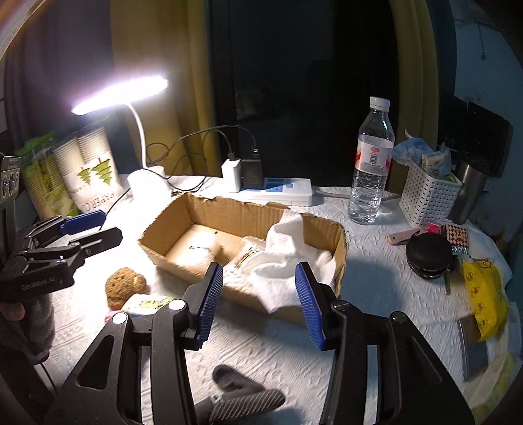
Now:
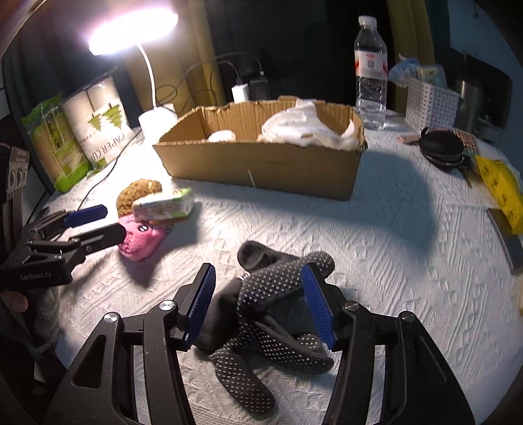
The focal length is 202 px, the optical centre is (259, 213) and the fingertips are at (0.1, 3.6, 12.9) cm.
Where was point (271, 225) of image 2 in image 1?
[242, 348]
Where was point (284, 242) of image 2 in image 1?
[251, 366]
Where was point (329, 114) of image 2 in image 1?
[317, 228]
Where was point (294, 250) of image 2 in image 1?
[258, 374]
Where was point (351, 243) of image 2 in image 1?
[308, 372]
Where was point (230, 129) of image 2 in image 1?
[215, 222]
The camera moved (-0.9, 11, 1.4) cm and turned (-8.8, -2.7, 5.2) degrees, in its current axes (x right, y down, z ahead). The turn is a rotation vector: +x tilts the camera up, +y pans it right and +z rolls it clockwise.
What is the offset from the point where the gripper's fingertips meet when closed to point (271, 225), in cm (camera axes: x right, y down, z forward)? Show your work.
Match in image 1: (242, 348)
Lens distortion: too large to triangulate
Depth ~ 19.7 cm
Right of the camera = (x - centre x) * depth / focal length = (271 - 259) * 19.7 / 202 = 1.2 cm
Down from the camera = (y - centre y) * depth / focal length = (225 - 213) * 19.7 / 202 = 1.2 cm
From the fingertips = (right, down, depth) - fingertips = (1.2, 1.2, 19.7) - (0.1, 3.6, 12.9) = (1.1, -2.4, 6.8) cm
Would the fingertips close on that exact spot? no
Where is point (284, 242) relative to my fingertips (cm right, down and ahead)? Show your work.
Match in image 1: (251, 366)
Lens distortion: too large to triangulate
Depth ~ 18.1 cm
Right of the camera = (x - centre x) * depth / focal length = (284 - 259) * 18.1 / 202 = 2.2 cm
Down from the camera = (y - centre y) * depth / focal length = (242 - 213) * 18.1 / 202 = 2.6 cm
From the fingertips = (right, down, depth) - fingertips = (2.2, 2.6, 18.1) - (0.1, 3.6, 12.9) = (2.1, -1.0, 5.2) cm
Would the fingertips close on that exact spot? no
